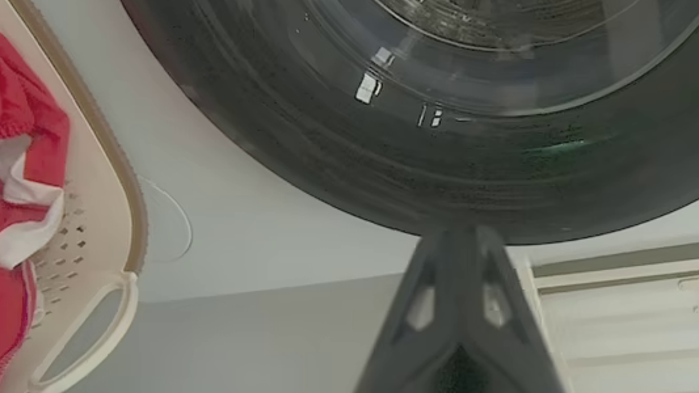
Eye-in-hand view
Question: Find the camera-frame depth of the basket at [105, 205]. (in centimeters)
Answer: Around 45.6 cm.

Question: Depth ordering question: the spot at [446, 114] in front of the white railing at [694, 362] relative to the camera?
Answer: yep

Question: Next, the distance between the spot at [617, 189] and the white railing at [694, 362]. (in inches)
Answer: Just about 63.8 in.

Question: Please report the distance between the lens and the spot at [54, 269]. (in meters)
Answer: Approximately 0.483 m.

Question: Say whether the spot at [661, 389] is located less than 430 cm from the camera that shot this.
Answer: yep

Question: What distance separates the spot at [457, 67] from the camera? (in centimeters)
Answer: 44.4 cm from the camera.

